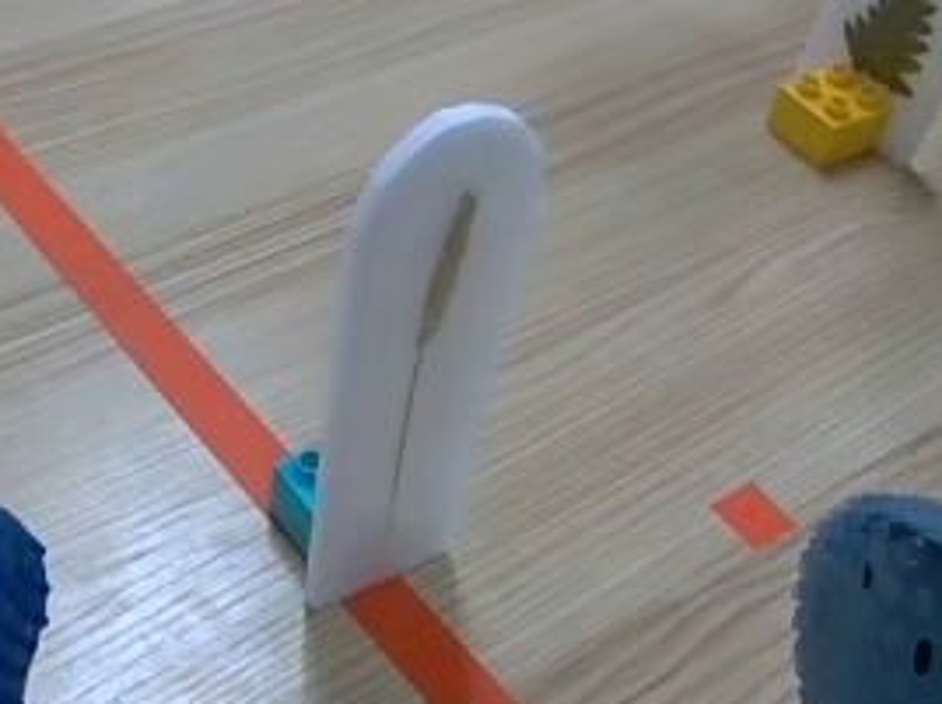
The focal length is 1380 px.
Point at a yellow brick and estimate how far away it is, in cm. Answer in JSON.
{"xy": [835, 110], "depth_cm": 52.5}
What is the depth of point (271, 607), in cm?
37.7
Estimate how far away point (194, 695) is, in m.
0.357
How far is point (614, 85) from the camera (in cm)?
56.2
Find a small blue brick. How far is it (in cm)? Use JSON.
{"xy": [288, 495], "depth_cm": 38.4}
